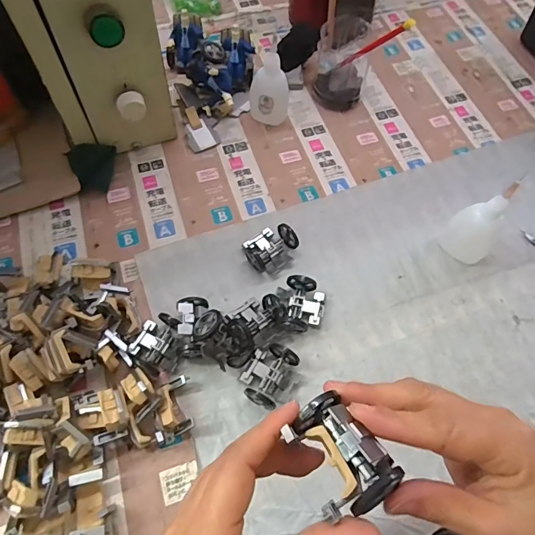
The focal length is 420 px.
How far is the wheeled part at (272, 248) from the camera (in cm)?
40.2
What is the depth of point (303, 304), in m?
0.367
